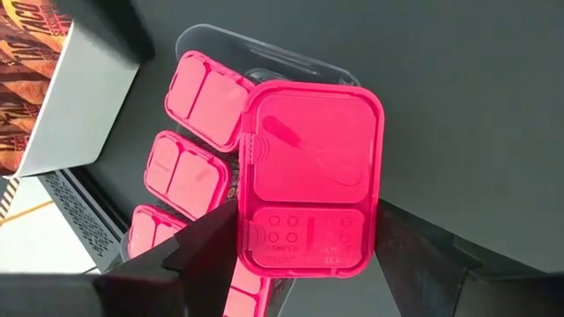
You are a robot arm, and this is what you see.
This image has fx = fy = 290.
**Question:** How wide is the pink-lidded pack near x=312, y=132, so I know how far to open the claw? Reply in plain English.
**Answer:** To grasp the pink-lidded pack near x=312, y=132, the gripper must open about 4.5 centimeters.

